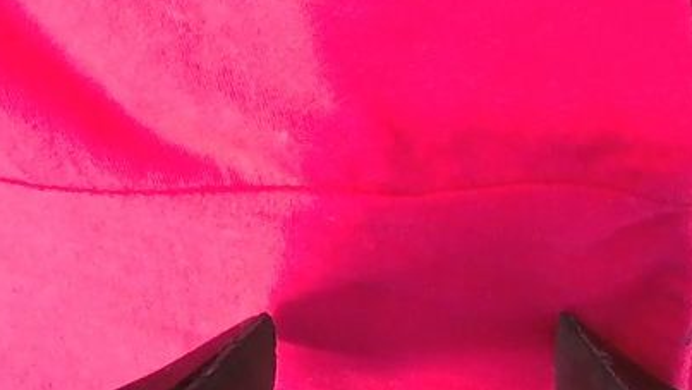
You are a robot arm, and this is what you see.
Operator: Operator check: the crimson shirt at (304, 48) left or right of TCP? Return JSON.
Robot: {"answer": "left"}
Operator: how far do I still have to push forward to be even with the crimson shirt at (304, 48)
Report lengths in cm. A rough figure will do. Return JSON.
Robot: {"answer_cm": 3}
